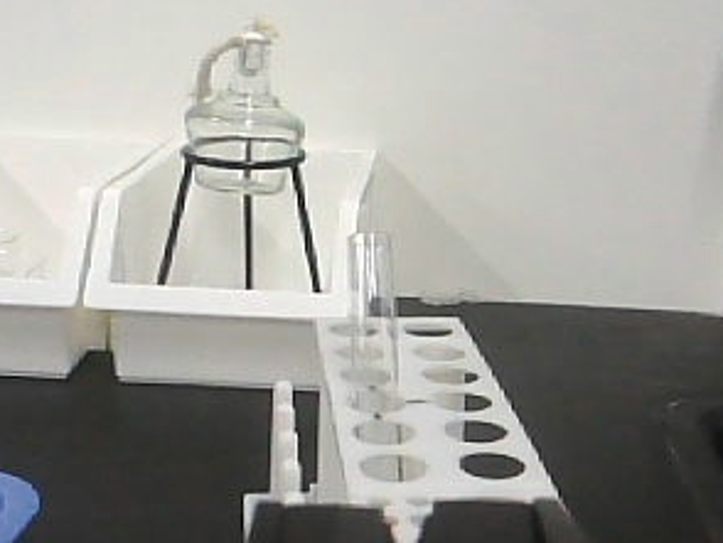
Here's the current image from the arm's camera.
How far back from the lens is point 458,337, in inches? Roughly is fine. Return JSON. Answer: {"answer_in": 19}
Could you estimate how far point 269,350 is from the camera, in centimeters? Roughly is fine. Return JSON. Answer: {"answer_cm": 73}
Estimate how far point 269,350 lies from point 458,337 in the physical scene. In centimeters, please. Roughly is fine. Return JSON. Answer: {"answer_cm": 27}
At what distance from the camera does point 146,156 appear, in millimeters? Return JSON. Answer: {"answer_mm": 864}
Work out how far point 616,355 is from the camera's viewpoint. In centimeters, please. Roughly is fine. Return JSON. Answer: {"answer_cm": 82}
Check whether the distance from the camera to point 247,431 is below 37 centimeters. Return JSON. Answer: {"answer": false}
